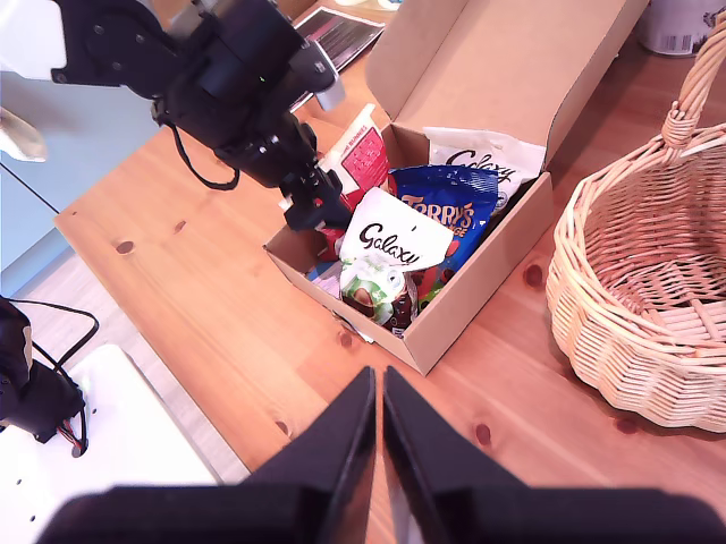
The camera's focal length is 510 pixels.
Question: Could you estimate how far point 550,427 is from the camera (mm)? Leave out the unit.
Answer: 389

Question: Which is nearer to us in this shot, point 665,442 or point 638,279?
Answer: point 665,442

Question: What's the z-distance of point 496,379 from the camera (mm)? Leave out the unit.
Answer: 425

Question: Quick check: how far is point 496,379 from point 433,273 (mm)? Leave out the unit.
Answer: 101

Question: What's the distance to point 687,324 from the camera position (mm)? Leave out the unit.
Answer: 392

Question: From the camera's point of view, is point 433,273 or point 65,130 farther away?
Answer: point 65,130

Question: how far is it point 550,427 to point 687,324
Use mm. Leave out the unit.
Answer: 131

Question: How far is point 638,279 to point 665,442 (mm)? Leave out the unit.
Answer: 133

